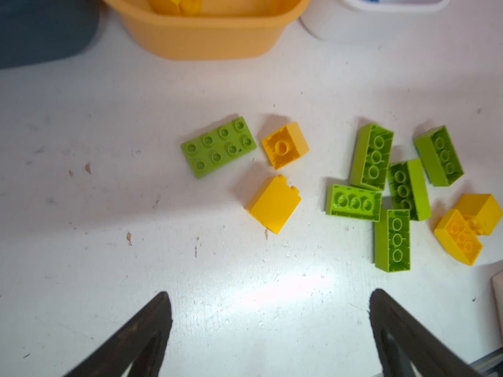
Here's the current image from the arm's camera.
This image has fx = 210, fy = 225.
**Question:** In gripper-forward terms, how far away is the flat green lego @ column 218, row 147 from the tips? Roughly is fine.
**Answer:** 13 cm

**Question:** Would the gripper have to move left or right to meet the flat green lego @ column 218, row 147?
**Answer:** Left

